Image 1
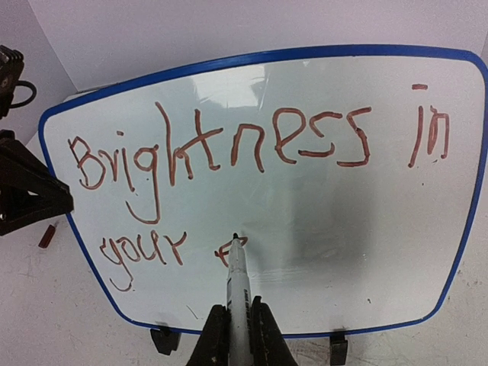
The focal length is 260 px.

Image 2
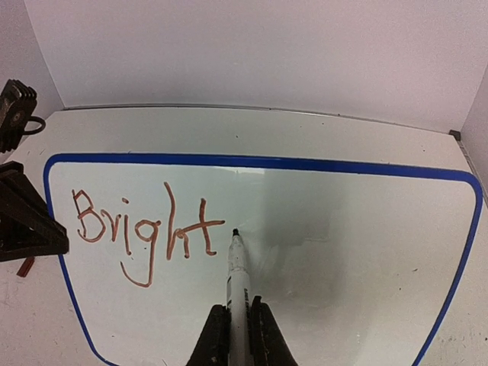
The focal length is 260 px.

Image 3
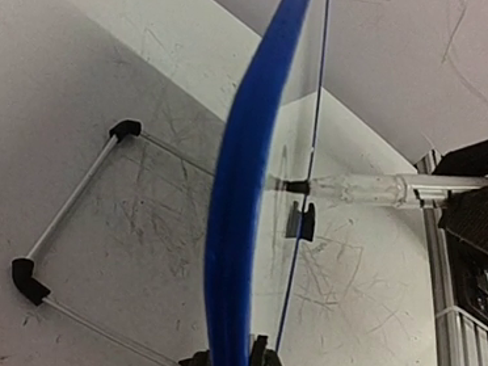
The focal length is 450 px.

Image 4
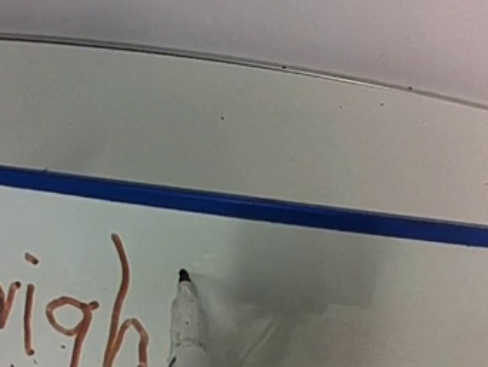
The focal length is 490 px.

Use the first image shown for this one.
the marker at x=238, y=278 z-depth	11.0 cm
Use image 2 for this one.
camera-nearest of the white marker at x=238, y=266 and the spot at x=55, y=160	the white marker at x=238, y=266
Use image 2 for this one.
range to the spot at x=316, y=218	13.9 cm
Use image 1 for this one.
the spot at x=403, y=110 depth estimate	11.4 cm
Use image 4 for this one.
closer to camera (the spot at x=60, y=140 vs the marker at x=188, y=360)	the marker at x=188, y=360
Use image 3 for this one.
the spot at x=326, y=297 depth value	34.4 cm
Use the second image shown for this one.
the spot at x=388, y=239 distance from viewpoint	13.4 cm
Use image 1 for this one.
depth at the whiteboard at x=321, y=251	15.6 cm
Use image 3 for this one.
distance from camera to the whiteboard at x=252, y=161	5.2 cm
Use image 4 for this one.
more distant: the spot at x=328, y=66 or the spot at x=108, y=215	the spot at x=328, y=66
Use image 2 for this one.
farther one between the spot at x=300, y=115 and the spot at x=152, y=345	the spot at x=300, y=115
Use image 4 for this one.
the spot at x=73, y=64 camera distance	55.4 cm
